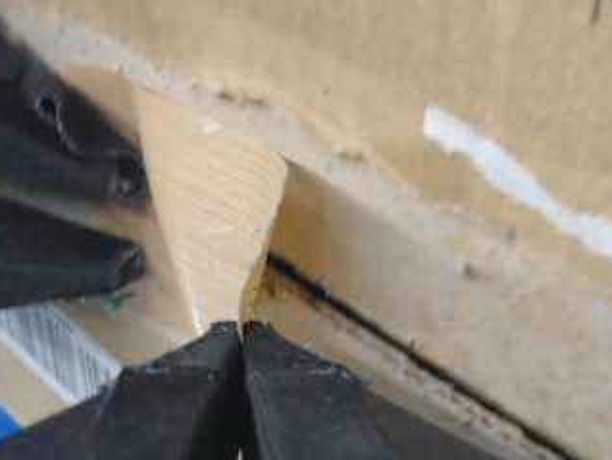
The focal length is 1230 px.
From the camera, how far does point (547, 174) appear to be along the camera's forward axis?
99 millimetres

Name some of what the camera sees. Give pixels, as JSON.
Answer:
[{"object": "seams", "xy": [543, 447]}]

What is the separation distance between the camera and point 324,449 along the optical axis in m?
0.090

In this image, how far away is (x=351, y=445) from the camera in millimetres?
90

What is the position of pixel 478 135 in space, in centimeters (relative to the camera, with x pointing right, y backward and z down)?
(1.4, -10.2, -0.8)

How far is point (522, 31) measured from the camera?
95 mm

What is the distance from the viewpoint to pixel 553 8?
92mm

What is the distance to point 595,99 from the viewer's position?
0.304 ft

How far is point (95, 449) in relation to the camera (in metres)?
0.089

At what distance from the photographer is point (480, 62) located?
0.099 metres
